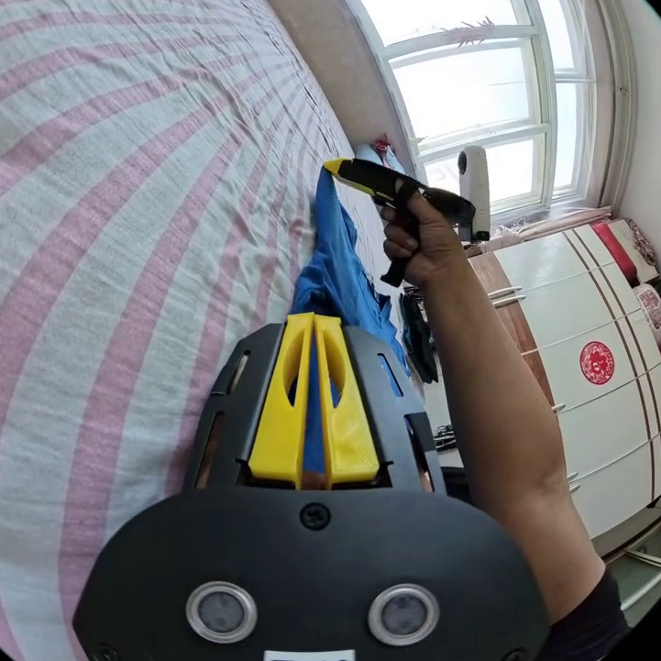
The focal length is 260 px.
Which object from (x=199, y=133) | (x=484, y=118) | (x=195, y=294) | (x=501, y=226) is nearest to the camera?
(x=195, y=294)

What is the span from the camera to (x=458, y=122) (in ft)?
7.752

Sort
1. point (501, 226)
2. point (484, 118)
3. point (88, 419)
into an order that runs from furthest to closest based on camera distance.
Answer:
1. point (501, 226)
2. point (484, 118)
3. point (88, 419)

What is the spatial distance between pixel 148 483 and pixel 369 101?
3.021 meters

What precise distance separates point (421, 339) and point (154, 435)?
1.440 meters

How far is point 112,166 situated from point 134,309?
10.1 centimetres

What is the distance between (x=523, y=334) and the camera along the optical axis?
2.599m

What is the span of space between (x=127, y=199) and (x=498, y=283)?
374.8 centimetres

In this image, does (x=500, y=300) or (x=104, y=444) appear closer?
(x=104, y=444)

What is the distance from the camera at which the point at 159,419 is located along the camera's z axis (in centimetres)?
12.3

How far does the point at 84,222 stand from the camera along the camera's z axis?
9.4 centimetres

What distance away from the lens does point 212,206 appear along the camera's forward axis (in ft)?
0.690

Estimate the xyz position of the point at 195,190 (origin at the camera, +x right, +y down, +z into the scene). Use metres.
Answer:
(-0.120, -0.127, 0.191)

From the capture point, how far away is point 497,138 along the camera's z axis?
7.884 feet

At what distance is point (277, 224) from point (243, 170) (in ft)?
0.298

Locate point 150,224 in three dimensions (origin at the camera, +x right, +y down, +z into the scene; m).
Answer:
(-0.122, -0.073, 0.140)

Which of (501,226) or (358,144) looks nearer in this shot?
(358,144)

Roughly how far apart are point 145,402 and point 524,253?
4.193 meters

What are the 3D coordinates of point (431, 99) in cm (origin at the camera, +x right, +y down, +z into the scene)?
(123.8, -259.7, 211.6)

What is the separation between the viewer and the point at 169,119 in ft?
0.529

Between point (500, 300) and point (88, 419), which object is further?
point (500, 300)

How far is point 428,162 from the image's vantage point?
9.407 ft

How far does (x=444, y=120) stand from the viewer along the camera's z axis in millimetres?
2377
